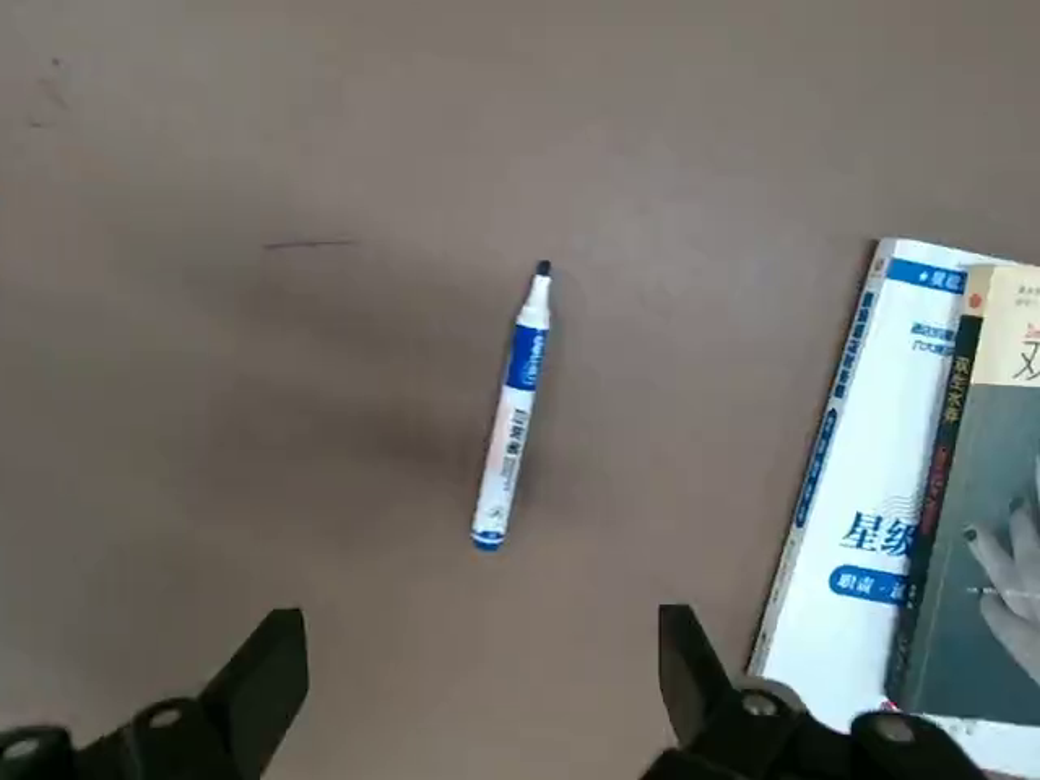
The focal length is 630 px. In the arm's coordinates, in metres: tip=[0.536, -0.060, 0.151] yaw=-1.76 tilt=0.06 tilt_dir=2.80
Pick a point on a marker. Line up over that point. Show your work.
Marker: pixel (514, 407)
Spot straight below the gripper: (506, 461)
Offset right in the picture ≈ 0.003 m
Offset up in the picture ≈ 0.025 m
Picture right, in the arm's axes = (cos(yaw), sin(yaw)) = (cos(-1.76), sin(-1.76)) = (-0.188, -0.982)
Picture up, in the arm's axes = (-sin(yaw), cos(yaw)) = (0.982, -0.188)
Move = offset right × picture right + offset up × picture up = 0.003 × (-0.188, -0.982) + 0.025 × (0.982, -0.188) = (0.024, -0.008) m
Target = tip + move = (0.536, -0.060) + (0.024, -0.008) = (0.560, -0.068) m
Distance to move = √(0.024² + (-0.008)²) = 0.025 m
Lined up before moving (within 0.02 m)? 0.025 ≥ 0.02, so no
